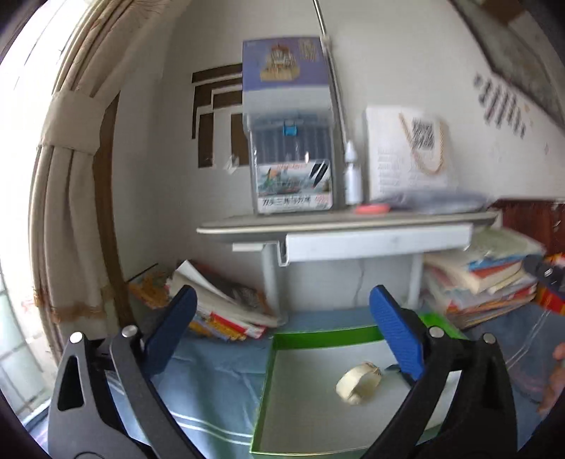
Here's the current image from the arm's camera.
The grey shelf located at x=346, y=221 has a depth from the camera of 9 inches.
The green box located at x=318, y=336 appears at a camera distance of 12 inches.
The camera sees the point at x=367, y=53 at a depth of 18 inches.
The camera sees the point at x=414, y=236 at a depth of 8 inches.
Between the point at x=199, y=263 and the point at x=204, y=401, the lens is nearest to the point at x=204, y=401.
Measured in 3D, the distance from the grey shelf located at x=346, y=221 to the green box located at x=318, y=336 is 7 inches.
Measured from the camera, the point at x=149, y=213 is 19 inches away.
